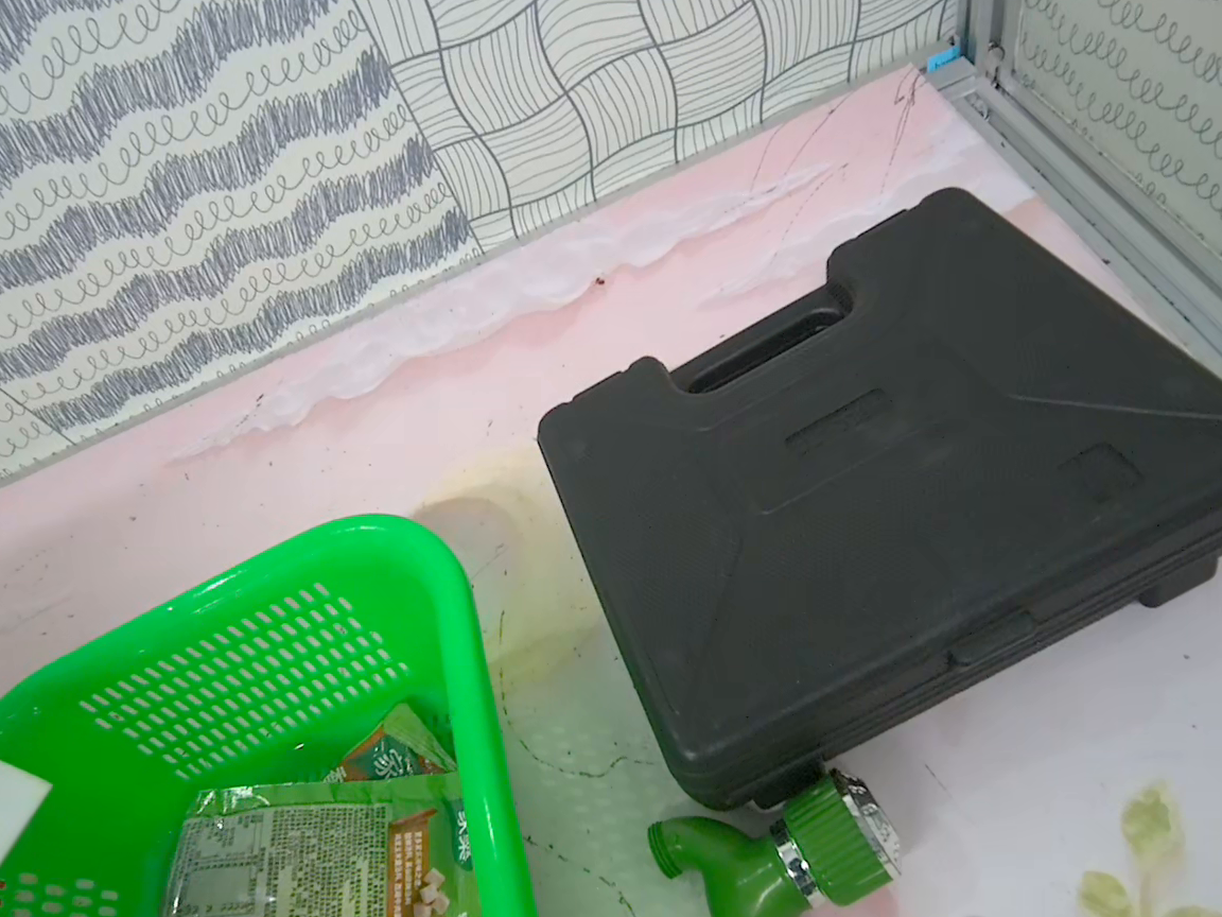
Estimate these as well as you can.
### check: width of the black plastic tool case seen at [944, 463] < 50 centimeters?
Yes

